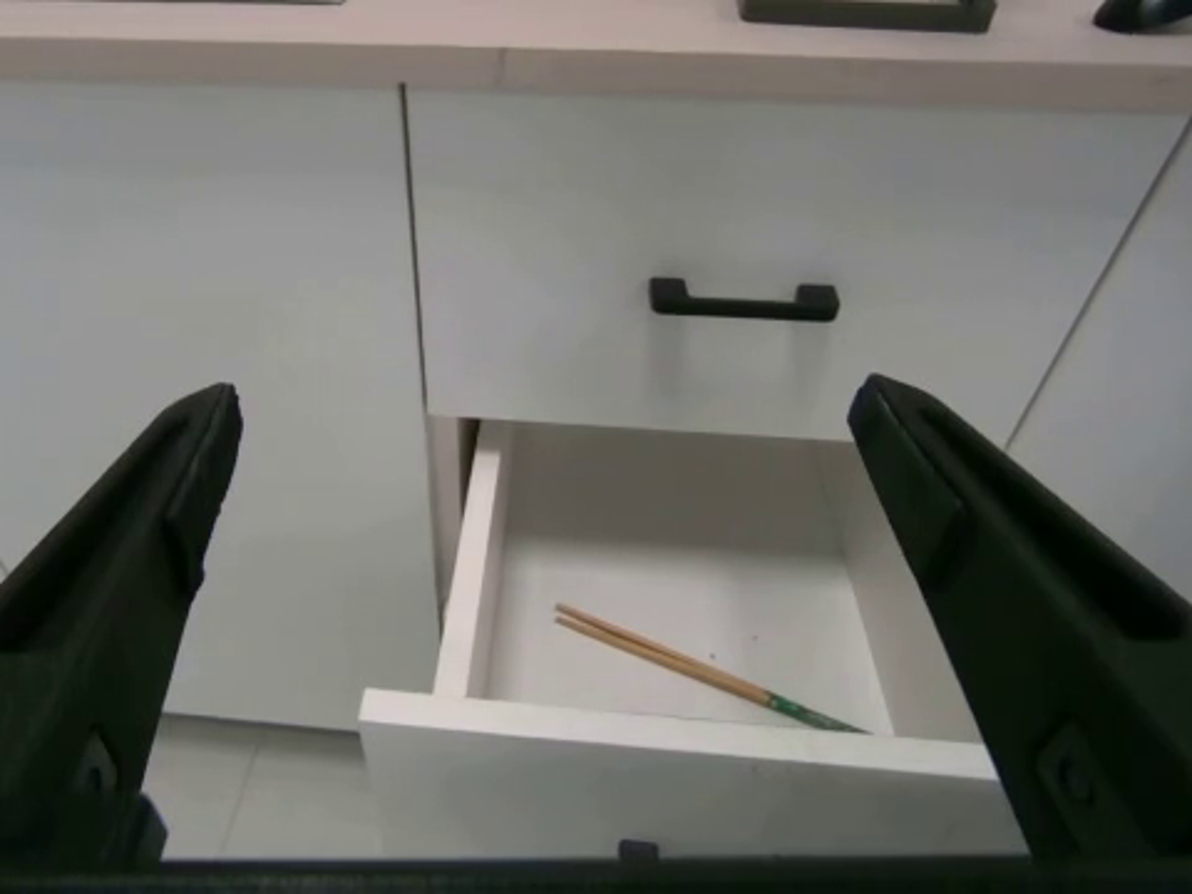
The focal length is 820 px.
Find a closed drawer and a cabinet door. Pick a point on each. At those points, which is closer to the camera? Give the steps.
Closed drawer: pixel (547, 224), depth ≈ 44.8 cm
Cabinet door: pixel (78, 326), depth ≈ 52.7 cm
Depths: 44.8 < 52.7
Answer: closed drawer
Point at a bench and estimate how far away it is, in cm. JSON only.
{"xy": [197, 38], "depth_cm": 38.6}
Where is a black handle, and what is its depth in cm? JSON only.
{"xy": [746, 304], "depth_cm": 44.7}
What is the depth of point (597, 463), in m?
0.756
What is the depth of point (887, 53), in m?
0.372
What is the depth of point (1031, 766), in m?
0.088
